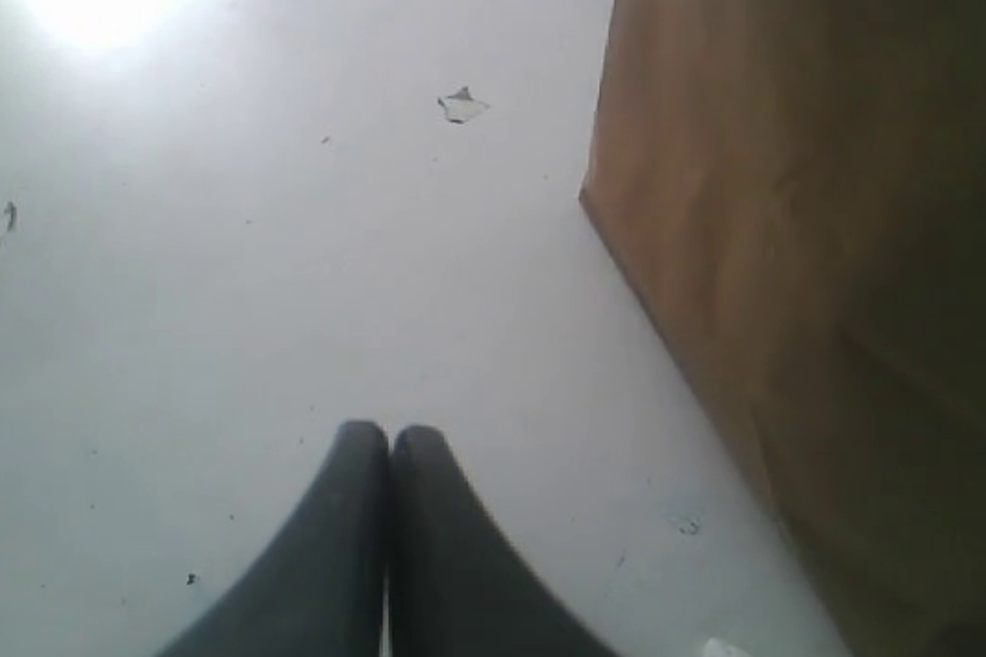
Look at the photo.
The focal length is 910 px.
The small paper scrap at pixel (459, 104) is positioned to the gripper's right.
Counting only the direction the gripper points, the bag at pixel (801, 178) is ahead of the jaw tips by 4.3 in.
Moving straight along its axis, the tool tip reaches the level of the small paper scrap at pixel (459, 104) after 13.5 in.
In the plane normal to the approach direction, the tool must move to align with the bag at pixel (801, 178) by 4.0 in to the right and 0.4 in up.
